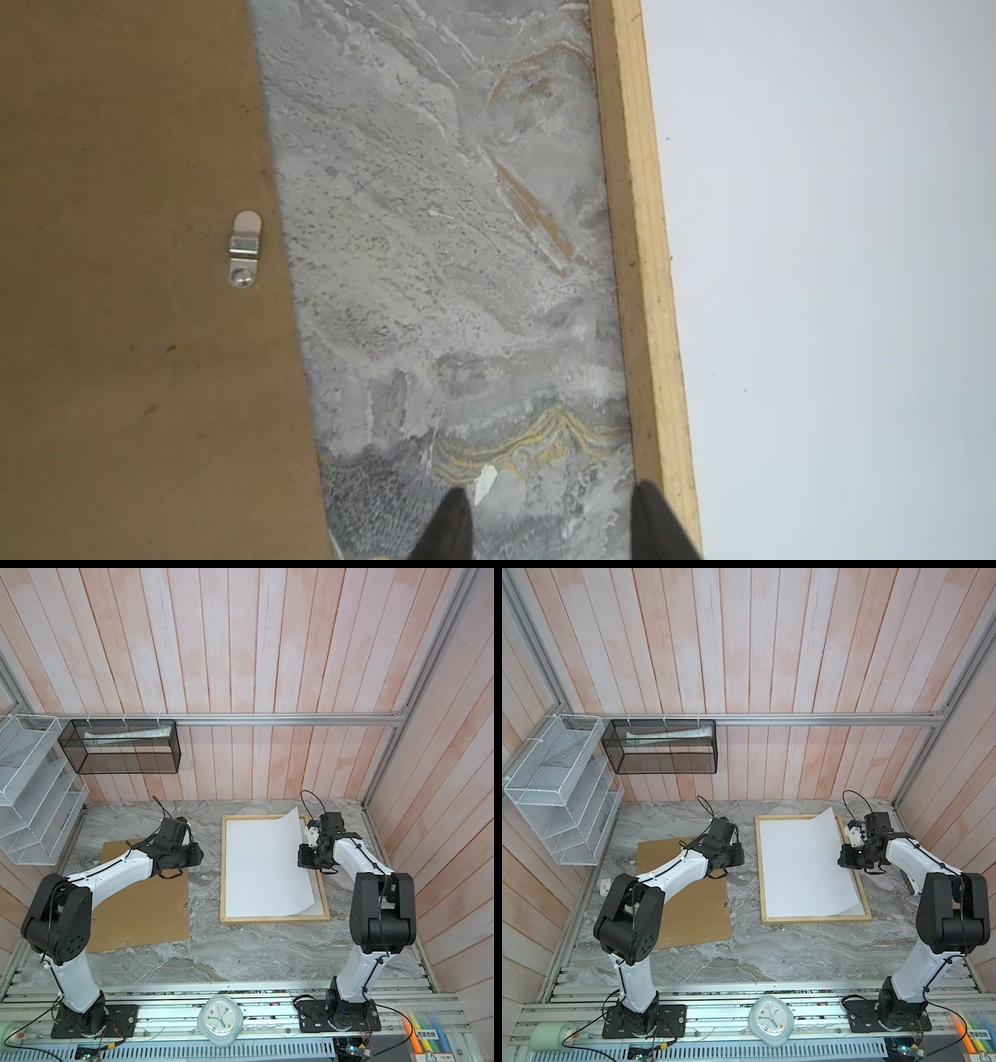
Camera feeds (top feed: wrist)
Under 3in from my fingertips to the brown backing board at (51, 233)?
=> no
